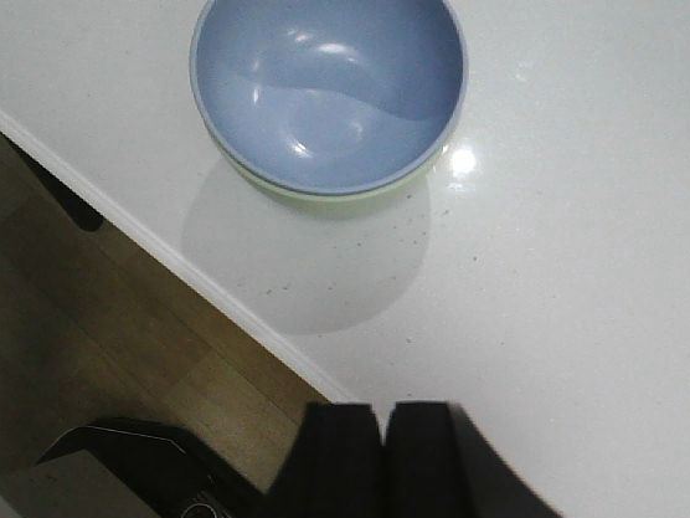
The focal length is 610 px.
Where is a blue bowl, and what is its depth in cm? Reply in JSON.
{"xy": [328, 96], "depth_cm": 36.5}
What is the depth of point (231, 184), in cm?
35.8
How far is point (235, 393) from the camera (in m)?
1.12
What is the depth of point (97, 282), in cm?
119.6
